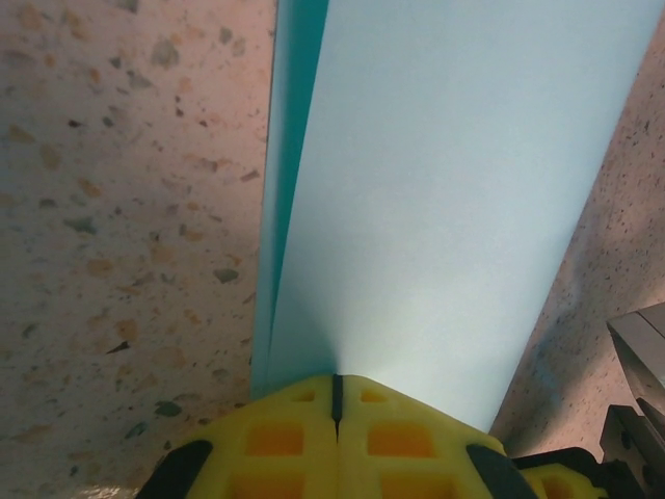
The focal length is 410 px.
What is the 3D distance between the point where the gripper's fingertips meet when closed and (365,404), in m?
0.020

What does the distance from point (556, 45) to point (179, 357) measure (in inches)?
4.71

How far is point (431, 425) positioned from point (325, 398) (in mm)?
20

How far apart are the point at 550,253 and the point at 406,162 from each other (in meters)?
0.086

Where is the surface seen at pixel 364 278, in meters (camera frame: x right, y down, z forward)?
(0.007, 0.007, 0.091)

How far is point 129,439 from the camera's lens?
0.070 metres

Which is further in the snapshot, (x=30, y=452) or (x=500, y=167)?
(x=500, y=167)

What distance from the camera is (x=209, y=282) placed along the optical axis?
6.9cm

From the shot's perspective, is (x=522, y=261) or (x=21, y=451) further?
(x=522, y=261)

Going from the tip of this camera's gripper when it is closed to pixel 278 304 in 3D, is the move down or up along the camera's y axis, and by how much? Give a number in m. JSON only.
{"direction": "up", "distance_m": 0.023}

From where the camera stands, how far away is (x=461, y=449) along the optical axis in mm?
60

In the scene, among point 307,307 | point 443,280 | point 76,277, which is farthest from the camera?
point 443,280

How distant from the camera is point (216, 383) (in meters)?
0.077

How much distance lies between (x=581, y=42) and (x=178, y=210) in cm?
12.0

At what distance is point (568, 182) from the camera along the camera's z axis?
0.136 m

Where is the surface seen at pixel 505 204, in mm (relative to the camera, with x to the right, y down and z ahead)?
(51, -13, 118)

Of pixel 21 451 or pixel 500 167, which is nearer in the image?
pixel 21 451

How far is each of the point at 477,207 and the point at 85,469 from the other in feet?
0.339

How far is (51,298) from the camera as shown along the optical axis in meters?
0.056

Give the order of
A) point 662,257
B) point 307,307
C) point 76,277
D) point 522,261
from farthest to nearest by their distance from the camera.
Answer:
1. point 662,257
2. point 522,261
3. point 307,307
4. point 76,277

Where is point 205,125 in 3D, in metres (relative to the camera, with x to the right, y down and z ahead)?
(-0.019, -0.019, 0.061)

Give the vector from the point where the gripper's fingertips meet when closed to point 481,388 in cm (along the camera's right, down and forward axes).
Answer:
(5.3, 1.6, 5.2)

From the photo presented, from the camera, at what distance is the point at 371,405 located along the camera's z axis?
7.4 cm

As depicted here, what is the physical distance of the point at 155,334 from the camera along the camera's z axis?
2.62 inches

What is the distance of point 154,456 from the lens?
0.074 m

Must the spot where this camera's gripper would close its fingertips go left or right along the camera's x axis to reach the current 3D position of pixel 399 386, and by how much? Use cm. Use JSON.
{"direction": "right", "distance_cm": 1.8}

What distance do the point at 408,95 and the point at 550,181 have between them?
0.239 feet
